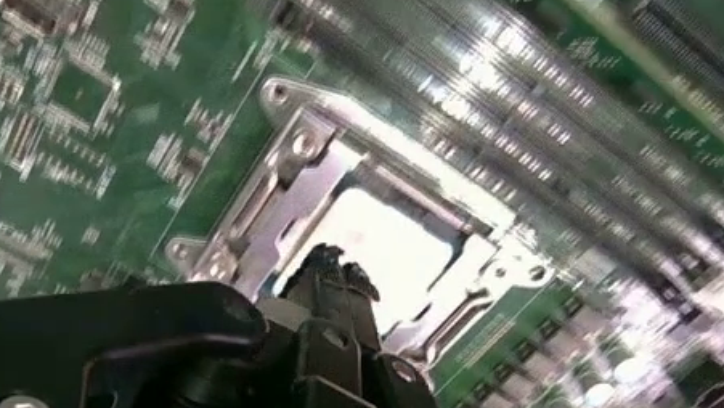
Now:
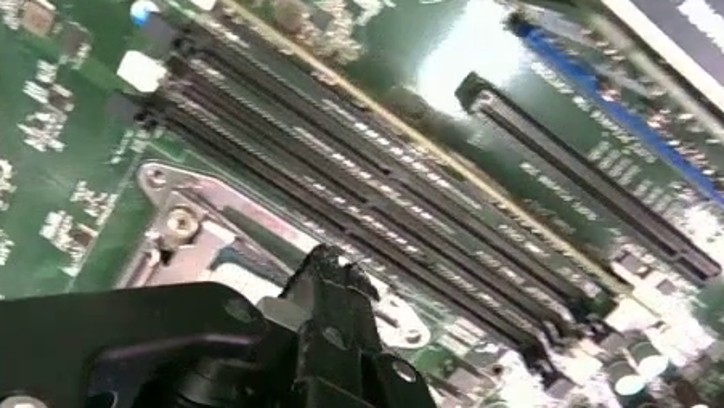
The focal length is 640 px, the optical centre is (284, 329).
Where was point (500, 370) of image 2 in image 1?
[623, 310]
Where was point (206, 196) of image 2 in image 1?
[333, 115]
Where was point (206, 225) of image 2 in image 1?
[332, 146]
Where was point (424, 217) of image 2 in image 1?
[562, 139]
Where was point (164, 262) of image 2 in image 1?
[282, 188]
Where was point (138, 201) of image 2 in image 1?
[256, 122]
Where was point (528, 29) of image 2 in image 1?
out of view
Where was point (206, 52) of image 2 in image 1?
out of view
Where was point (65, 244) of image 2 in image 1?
[171, 172]
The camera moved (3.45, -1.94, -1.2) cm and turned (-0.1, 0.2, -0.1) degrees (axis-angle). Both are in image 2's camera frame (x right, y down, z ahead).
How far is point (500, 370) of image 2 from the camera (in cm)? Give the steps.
In image 1: (623, 310)
Lens distortion: small
With the camera's turn undone = (623, 310) rotated by (0.1, -0.2, 0.1) degrees = (620, 310)
Parallax in x = 620 - 500 = 120 px
Pixels from centre = 620 - 284 = 336 px
Depth = (focal length × move right - pixels from centre × move ahead) / parallax = (640 × 3.45 - 336 × (-1.2)) / 120 = (2208 - (-403.2)) / 120 = 2611.2 / 120 = 21.8 cm
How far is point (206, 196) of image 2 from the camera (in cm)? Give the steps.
In image 1: (333, 115)
Lens distortion: small
With the camera's turn undone = (333, 115) rotated by (0.1, -0.2, 0.1) degrees = (331, 114)
Parallax in x = 331 - 206 = 125 px
Pixels from centre = 331 - 284 = 47 px
Depth = (focal length × move right - pixels from centre × move ahead) / parallax = (640 × 3.45 - 47 × (-1.2)) / 125 = (2208 - (-56.4)) / 125 = 2264.4 / 125 = 18.1 cm
